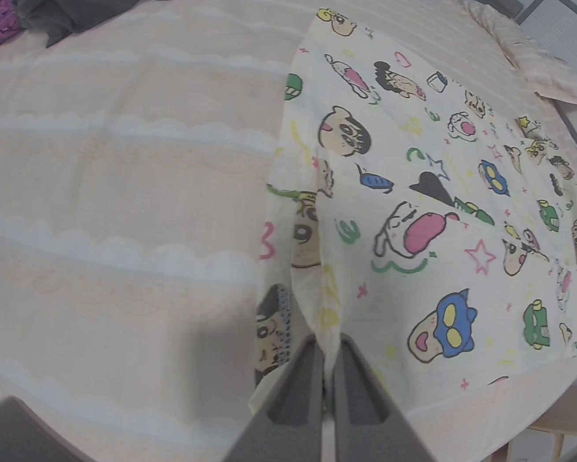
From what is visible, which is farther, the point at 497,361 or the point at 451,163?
the point at 451,163

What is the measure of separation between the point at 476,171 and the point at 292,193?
0.603 ft

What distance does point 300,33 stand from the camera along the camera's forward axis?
0.598 feet

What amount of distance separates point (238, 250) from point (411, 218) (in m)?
0.09

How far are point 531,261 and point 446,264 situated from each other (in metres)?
0.11

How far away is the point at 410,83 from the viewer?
0.19 meters

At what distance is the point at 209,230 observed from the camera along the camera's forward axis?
11.3cm

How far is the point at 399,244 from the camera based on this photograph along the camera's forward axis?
0.369 ft

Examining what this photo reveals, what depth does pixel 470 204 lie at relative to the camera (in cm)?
15.0

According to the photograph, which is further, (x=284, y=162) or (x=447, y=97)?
(x=447, y=97)

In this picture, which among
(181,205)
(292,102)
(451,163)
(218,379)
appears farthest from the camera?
(451,163)

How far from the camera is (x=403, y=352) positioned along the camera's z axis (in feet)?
0.31

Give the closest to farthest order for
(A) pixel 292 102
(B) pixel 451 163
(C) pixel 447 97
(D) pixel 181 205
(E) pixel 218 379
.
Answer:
(E) pixel 218 379
(D) pixel 181 205
(A) pixel 292 102
(B) pixel 451 163
(C) pixel 447 97

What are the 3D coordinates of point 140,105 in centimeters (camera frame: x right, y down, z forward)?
(-10.2, -8.0, 12.8)

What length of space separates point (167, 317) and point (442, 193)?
0.18 meters

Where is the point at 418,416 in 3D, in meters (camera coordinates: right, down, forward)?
(0.065, 0.102, 0.089)

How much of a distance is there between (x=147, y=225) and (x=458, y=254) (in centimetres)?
17.5

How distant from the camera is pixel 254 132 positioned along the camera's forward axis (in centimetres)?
13.5

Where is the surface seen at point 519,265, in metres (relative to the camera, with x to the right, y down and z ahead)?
(0.179, 0.031, 0.123)

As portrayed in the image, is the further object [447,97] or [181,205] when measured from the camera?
[447,97]

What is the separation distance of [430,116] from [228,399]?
0.26 meters

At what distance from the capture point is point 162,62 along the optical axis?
14.3 cm

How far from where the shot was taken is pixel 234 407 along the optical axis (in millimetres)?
88
